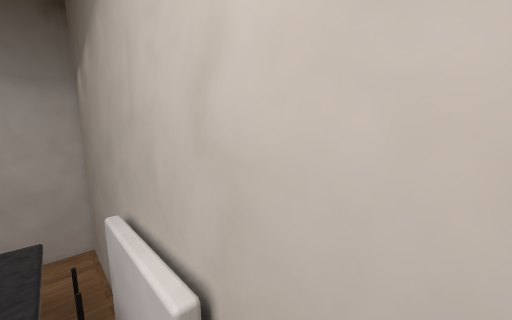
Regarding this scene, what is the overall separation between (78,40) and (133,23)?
1689 mm

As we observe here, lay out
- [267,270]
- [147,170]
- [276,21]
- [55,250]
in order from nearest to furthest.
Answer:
[276,21] < [267,270] < [147,170] < [55,250]

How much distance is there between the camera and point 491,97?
19.8cm

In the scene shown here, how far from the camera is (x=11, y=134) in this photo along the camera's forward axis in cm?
230.5

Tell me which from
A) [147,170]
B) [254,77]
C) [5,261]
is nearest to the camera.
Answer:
[254,77]

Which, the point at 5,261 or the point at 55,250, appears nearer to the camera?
the point at 5,261

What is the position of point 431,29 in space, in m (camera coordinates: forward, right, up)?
(0.224, 0.175, 0.130)

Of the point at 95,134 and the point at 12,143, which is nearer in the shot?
the point at 95,134

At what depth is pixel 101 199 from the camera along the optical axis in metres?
1.97

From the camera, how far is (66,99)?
257.8cm

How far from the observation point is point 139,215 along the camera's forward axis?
1101 mm

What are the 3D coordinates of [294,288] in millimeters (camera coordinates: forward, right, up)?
(395, 68, -226)

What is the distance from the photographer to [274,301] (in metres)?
0.44

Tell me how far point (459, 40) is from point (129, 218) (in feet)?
4.78

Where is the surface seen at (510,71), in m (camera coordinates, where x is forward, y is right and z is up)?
(0.189, 0.214, 0.075)

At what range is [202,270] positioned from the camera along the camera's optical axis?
25.73 inches

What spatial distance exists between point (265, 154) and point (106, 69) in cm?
136.4

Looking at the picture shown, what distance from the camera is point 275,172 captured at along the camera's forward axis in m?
0.40

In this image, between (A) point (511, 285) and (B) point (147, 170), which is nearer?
(A) point (511, 285)

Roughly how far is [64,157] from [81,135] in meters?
0.31

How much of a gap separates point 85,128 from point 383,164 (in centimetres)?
278.5

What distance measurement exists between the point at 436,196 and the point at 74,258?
11.604ft

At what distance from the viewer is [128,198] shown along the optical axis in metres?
1.23
